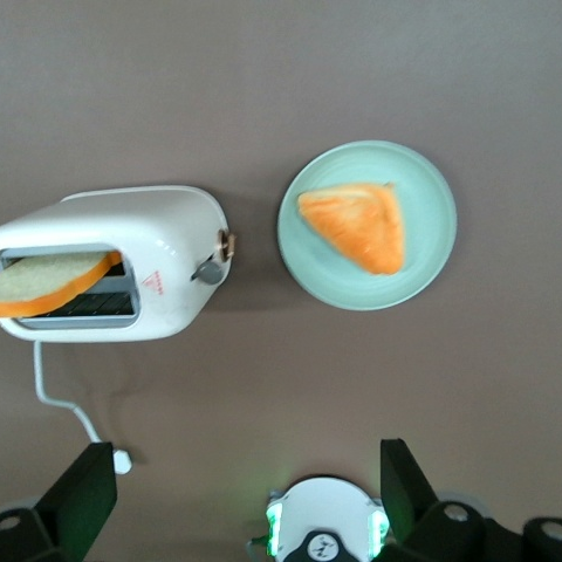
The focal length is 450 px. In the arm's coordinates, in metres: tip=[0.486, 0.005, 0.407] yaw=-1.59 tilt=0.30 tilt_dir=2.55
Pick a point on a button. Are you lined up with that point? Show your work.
Button: at (208, 271)
Where the gripper would land: (326, 206)
Offset right in the image: about -0.103 m
Offset up in the image: about -0.041 m
Image right, in the arm's axes = (cos(yaw), sin(yaw)) = (cos(-1.59), sin(-1.59)) = (-0.019, -1.000)
Image up, in the arm's axes = (-sin(yaw), cos(yaw)) = (1.000, -0.019)
Move = offset right * image right + offset up * image up = -0.103 * (-0.019, -1.000) + (-0.041) * (1.000, -0.019) = (-0.039, 0.104) m
Goal = tip + move = (0.486, 0.005) + (-0.039, 0.104) = (0.447, 0.109) m
Length of the move = sqrt((-0.039)^2 + 0.104^2) = 0.111 m
Lined up (within 0.02 m)? 0.111 >= 0.02, so no
